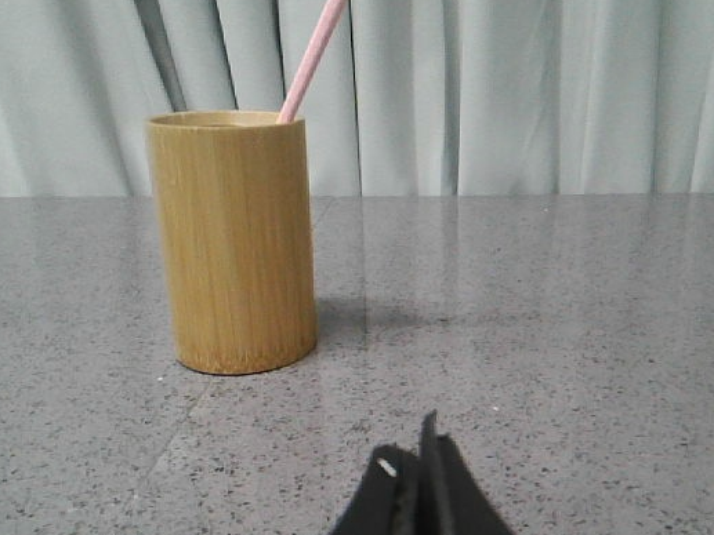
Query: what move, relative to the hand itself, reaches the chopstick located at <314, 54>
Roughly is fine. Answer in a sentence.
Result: Getting the fingertips onto the chopstick located at <314, 54> requires moving 47 millimeters left, 70 millimeters up and 251 millimeters forward.
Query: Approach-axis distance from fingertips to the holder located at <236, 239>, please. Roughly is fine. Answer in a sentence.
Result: The forward distance from the fingertips along the gripper's axis to the holder located at <236, 239> is 229 millimeters.
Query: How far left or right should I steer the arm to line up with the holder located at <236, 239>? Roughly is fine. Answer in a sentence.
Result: The horizontal offset in the image from the tool tip to the holder located at <236, 239> is 87 millimeters left.
